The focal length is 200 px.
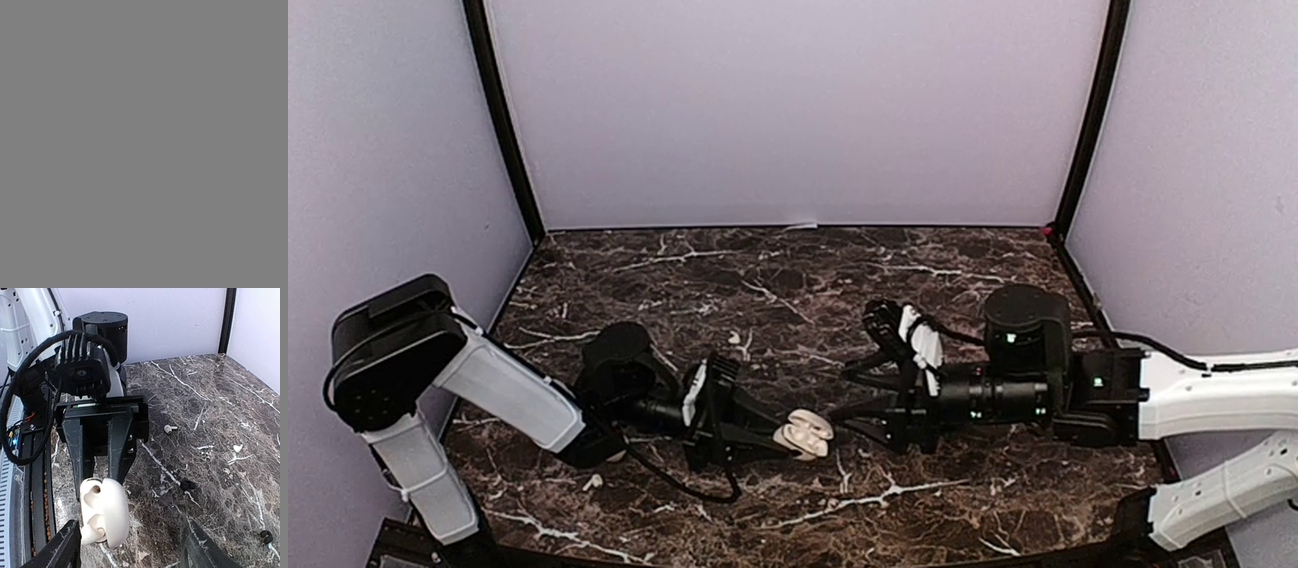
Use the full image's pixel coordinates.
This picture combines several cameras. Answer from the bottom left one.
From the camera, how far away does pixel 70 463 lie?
37.6 cm

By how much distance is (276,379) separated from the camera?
23.21 inches

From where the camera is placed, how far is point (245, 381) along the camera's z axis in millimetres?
612

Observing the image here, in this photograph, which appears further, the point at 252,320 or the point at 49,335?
the point at 252,320

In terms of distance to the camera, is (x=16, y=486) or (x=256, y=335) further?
(x=256, y=335)

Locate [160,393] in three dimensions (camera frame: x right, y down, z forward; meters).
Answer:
(0.058, -0.096, 0.547)

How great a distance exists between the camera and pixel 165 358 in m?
0.779

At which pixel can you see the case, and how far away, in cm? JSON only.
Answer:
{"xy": [105, 512], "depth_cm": 12.6}

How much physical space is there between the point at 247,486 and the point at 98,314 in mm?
383

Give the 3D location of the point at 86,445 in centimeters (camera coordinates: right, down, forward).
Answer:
(-5.1, 1.7, 18.5)

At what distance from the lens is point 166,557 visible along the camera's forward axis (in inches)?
9.97

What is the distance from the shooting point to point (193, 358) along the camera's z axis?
0.723 meters

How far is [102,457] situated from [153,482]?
0.114 metres

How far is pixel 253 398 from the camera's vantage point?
540mm

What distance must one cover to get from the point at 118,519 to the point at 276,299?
765 mm

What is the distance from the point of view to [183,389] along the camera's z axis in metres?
0.563

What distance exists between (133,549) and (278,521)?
26.3cm

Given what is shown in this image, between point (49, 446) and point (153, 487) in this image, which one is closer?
point (153, 487)
